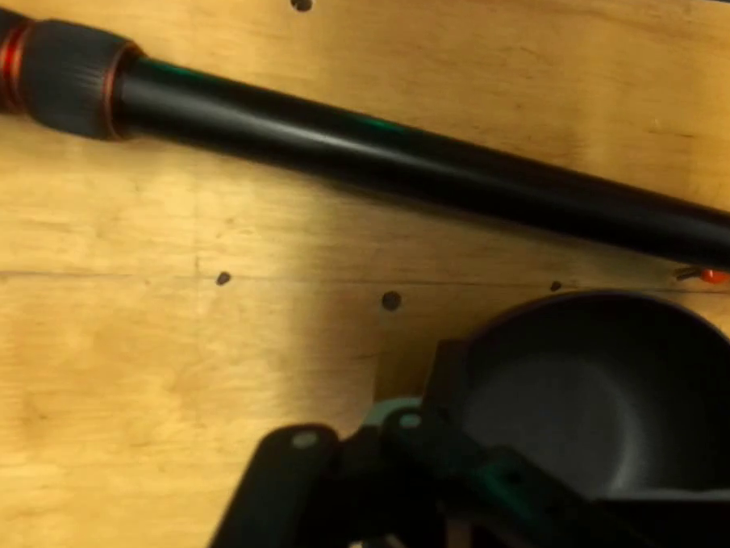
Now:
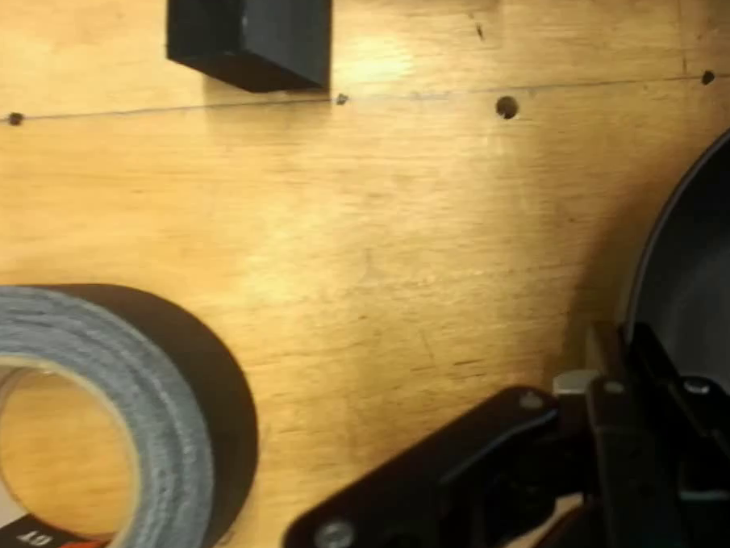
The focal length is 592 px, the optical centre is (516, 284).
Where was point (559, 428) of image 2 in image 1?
on the gripper
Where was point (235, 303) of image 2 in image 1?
out of view
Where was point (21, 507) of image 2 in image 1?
out of view
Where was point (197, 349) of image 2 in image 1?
out of view
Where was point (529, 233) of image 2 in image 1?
out of view
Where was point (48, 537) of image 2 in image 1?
out of view
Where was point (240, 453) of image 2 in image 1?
out of view
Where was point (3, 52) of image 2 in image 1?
out of view
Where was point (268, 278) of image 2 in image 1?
out of view
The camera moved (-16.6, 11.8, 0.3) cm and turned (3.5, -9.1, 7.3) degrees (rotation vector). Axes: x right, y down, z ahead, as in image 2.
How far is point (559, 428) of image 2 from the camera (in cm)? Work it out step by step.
In image 1: it moves with the camera, so can't triangulate
Depth ≈ 12.1 cm
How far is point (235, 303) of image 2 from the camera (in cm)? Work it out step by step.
In image 1: out of view, so can't triangulate
Depth ≈ 24.5 cm
